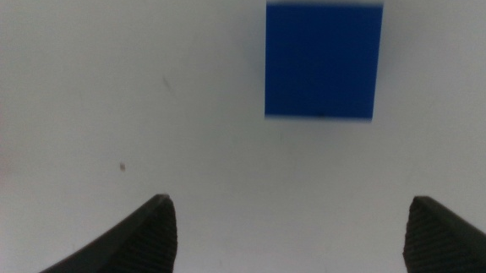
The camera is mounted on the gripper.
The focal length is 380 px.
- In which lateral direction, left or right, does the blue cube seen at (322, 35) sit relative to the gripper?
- Right, that's it.
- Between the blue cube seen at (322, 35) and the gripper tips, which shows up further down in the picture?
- In the picture, the gripper tips appear further down.
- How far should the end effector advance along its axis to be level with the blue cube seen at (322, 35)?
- That'd be 0.070 meters.
